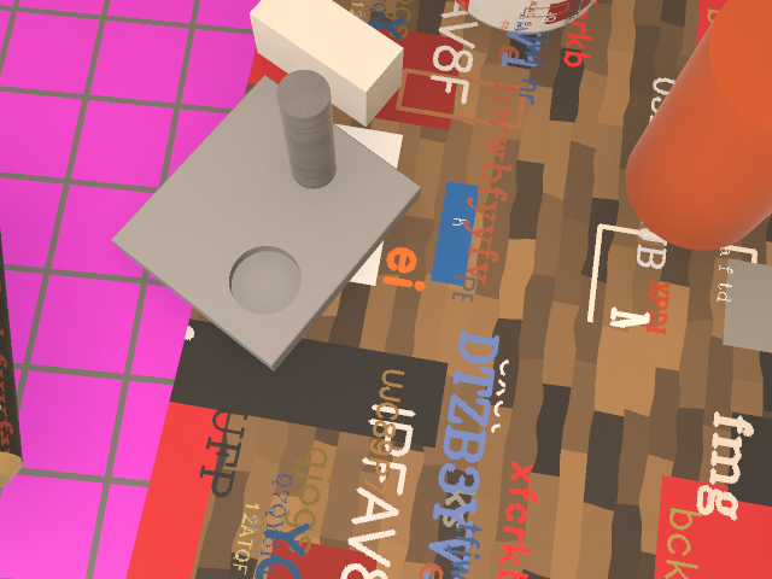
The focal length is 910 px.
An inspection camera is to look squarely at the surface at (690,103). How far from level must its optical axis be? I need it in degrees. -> about 0°
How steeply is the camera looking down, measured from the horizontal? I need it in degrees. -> about 73°
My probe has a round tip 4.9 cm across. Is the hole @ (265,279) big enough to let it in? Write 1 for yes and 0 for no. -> 0
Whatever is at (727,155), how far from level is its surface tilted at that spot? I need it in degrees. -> about 90°
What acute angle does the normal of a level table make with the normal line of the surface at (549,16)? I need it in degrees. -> about 90°
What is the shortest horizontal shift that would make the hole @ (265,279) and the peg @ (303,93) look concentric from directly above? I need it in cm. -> about 4.5 cm
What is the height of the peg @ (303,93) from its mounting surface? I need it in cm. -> about 5.3 cm
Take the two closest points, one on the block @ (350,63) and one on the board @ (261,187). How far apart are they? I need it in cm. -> about 0.9 cm
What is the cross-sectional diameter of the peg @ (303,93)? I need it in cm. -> about 1.6 cm
